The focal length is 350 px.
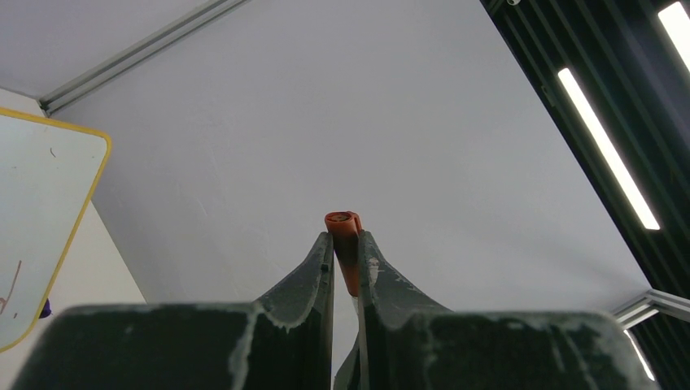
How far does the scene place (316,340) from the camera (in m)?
0.069

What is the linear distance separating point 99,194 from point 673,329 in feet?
11.996

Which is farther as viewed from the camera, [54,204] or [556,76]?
[556,76]

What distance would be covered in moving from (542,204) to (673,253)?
2185mm

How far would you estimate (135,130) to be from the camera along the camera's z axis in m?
0.775

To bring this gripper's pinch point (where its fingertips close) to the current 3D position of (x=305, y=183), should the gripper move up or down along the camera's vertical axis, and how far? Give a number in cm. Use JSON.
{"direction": "up", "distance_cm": 4.7}

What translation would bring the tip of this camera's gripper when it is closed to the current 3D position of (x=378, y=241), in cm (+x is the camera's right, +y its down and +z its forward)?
(6.2, 7.9, 60.9)

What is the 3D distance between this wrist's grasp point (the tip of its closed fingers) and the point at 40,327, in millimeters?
559

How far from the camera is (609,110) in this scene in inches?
81.61

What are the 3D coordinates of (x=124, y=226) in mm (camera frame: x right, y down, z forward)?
(-500, 66, 770)

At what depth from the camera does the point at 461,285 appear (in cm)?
75.3

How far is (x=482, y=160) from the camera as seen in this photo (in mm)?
755

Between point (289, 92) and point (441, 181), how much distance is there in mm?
384

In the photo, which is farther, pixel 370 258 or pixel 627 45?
pixel 627 45

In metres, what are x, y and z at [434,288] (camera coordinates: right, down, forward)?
(0.179, 0.199, 0.754)

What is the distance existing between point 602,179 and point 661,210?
368mm

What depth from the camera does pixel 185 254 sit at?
767 millimetres

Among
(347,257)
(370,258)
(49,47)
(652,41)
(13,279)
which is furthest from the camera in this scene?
(652,41)

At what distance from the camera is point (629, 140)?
2040mm

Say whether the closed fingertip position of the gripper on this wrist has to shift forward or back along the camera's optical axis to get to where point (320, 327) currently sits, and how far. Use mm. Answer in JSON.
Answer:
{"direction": "back", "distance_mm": 73}

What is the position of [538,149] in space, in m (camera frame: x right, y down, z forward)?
(0.404, -0.102, 0.753)

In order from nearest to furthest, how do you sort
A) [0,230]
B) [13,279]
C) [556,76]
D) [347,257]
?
[347,257]
[0,230]
[13,279]
[556,76]

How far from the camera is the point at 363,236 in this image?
0.137m

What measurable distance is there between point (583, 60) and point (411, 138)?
73.96 inches

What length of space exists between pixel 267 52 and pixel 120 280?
0.551m

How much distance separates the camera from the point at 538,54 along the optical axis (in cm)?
230.4

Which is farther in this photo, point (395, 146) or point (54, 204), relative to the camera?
point (395, 146)
